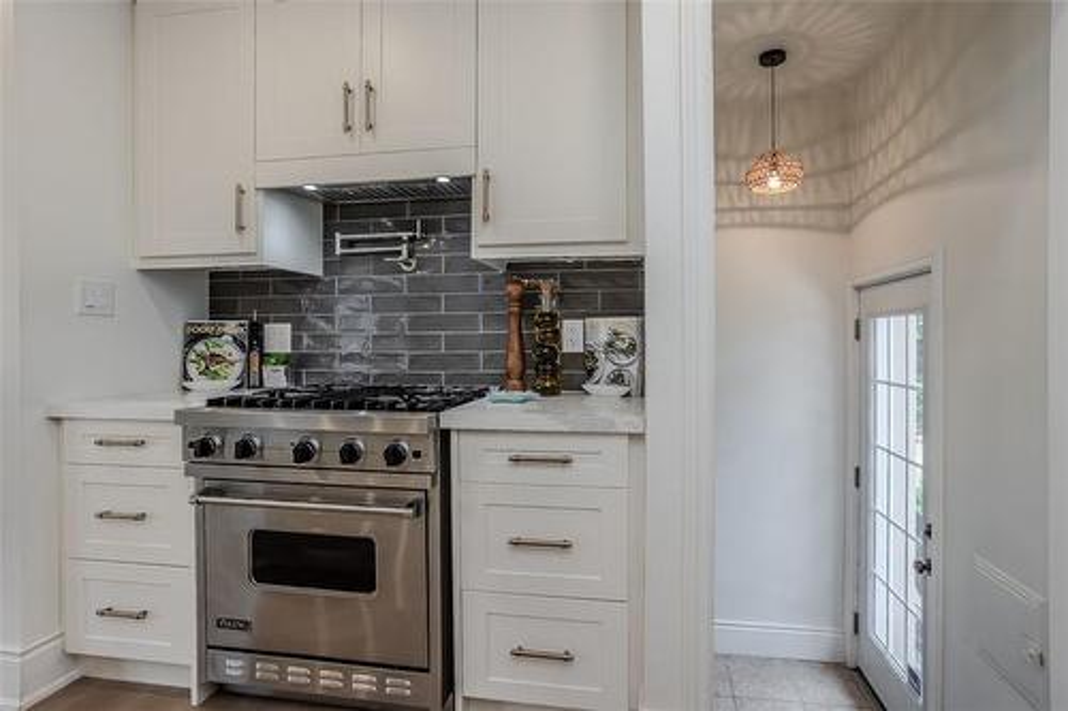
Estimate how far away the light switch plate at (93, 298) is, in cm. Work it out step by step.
Endpoints: (76, 298), (115, 298)
Real span ≈ 14.0 cm
Span in pixels = 115 - 76 = 39 px
Focal length ≈ 620 px
Depth = focal length * real span / span in pixels = 620 * 14.0 / 39 = 222.6 cm
